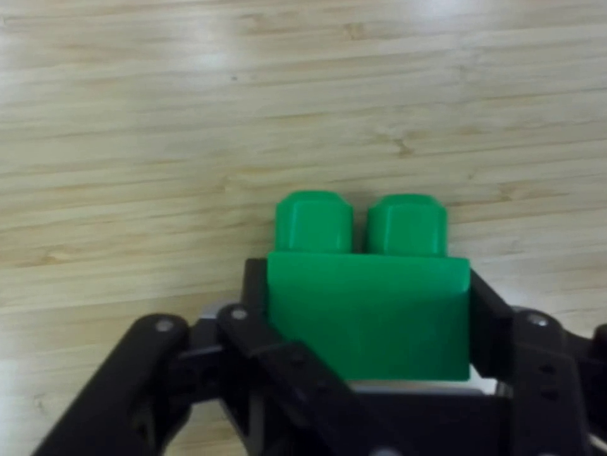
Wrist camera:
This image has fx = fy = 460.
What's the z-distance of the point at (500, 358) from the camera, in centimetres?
It's 13.3 centimetres away.
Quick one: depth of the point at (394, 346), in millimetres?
It's 142 millimetres away.
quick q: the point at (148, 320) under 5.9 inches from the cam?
yep
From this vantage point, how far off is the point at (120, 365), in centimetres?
9.6 centimetres.
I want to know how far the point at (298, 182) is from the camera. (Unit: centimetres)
It's 17.4 centimetres away.
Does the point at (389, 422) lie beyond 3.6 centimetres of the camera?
yep
